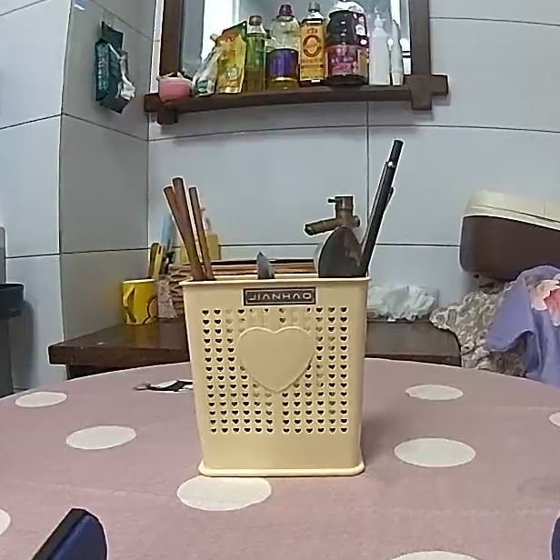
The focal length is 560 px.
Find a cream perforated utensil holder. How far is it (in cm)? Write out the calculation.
Position in the image: (274, 345)
Endpoints: (193, 376), (362, 376)
Apparent size = 362 - 193 = 169 px
Real size ≈ 13.0 cm
Depth = focal length × real size / apparent size = 560 × 13.0 / 169 = 43.1 cm
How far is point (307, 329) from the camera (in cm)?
41.4
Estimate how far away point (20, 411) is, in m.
0.596
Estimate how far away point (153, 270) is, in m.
1.389
